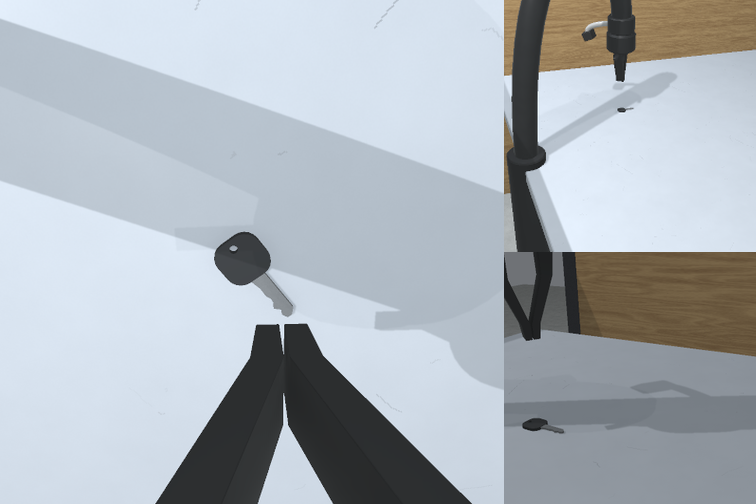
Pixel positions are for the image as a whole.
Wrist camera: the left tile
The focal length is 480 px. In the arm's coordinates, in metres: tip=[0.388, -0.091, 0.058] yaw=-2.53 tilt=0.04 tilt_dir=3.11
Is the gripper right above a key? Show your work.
Key: pixel (250, 267)
Where the gripper would land: (258, 235)
Offset right in the picture: about -0.004 m
Offset up in the picture: about -0.016 m
Picture right, in the arm's axes = (cos(yaw), sin(yaw)) = (cos(-2.53), sin(-2.53)) = (-0.819, -0.574)
Picture up, in the arm's axes = (-sin(yaw), cos(yaw)) = (0.574, -0.819)
Move = offset right * picture right + offset up * picture up = -0.004 * (-0.819, -0.574) + (-0.016) * (0.574, -0.819) = (-0.006, 0.015) m
Goal = tip + move = (0.388, -0.091) + (-0.006, 0.015) = (0.382, -0.076) m
Distance to move = sqrt((-0.006)^2 + 0.015^2) = 0.016 m
Lined up (within 0.02 m)? 0.016 < 0.02, so yes
